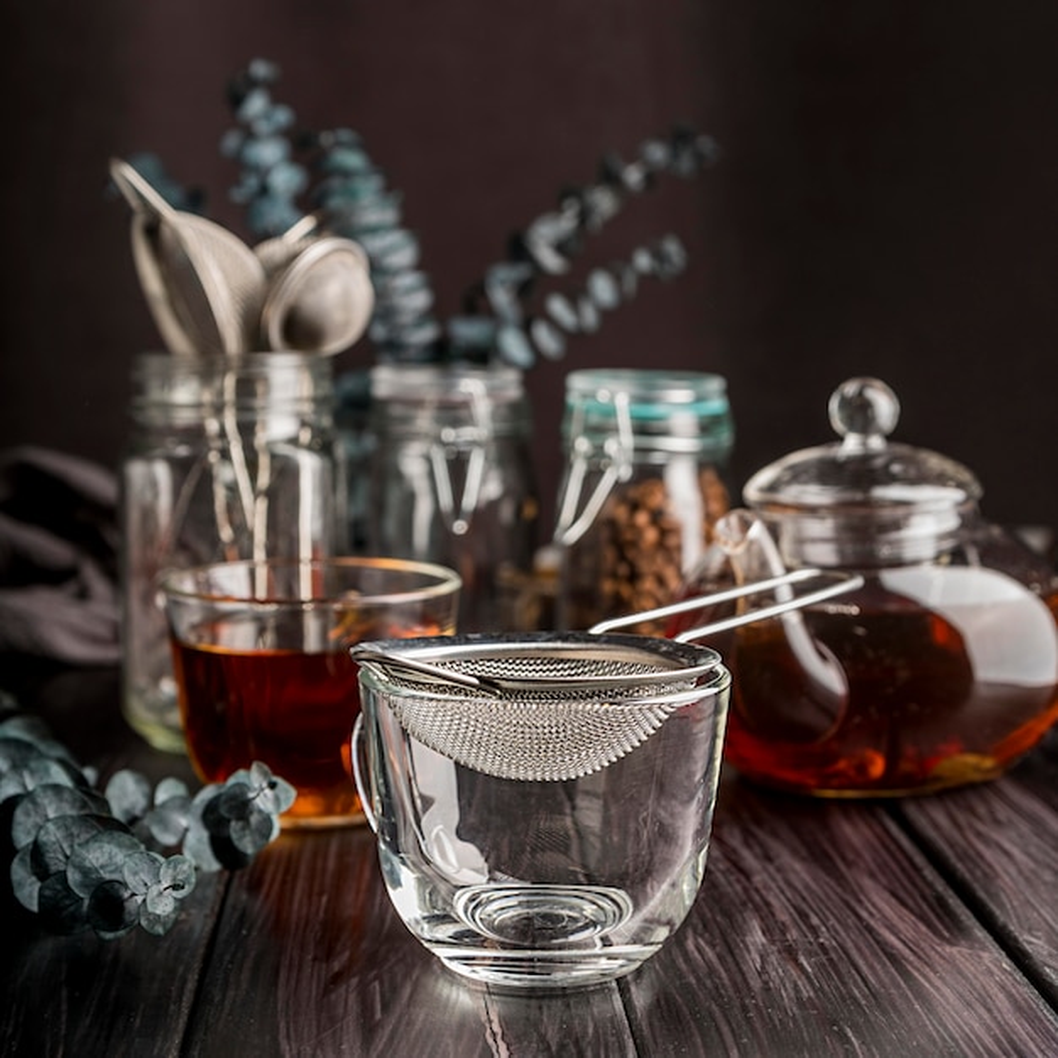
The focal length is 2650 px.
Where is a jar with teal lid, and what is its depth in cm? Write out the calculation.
Location: (636, 487)
Edges: (605, 619), (666, 372)
Apparent span = sqrt((666 - 605)^2 + (619 - 372)^2) = 254 px
Real span: about 9.8 cm
Distance from the camera = focal length * real span / apparent span = 2650 * 9.8 / 254 = 102.2 cm
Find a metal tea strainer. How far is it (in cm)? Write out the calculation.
Location: (560, 687)
Edges: (398, 717), (859, 585)
Apparent span = sqrt((859 - 398)^2 + (717 - 585)^2) = 480 px
Real span: about 13.0 cm
Distance from the camera = focal length * real span / apparent span = 2650 * 13.0 / 480 = 71.8 cm
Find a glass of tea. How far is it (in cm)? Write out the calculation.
Location: (291, 663)
Edges: (196, 771), (389, 558)
Apparent span = sqrt((389 - 196)^2 + (771 - 558)^2) = 287 px
Real span: about 9.4 cm
Distance from the camera = focal length * real span / apparent span = 2650 * 9.4 / 287 = 86.8 cm
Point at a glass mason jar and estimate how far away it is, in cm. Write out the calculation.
Location: (218, 494)
Edges: (127, 717), (276, 352)
Apparent span = sqrt((276 - 127)^2 + (717 - 352)^2) = 394 px
Real span: about 15.0 cm
Distance from the camera = focal length * real span / apparent span = 2650 * 15.0 / 394 = 100.9 cm
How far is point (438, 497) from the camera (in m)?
1.09
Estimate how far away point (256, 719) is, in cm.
85.2
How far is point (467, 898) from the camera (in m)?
0.72
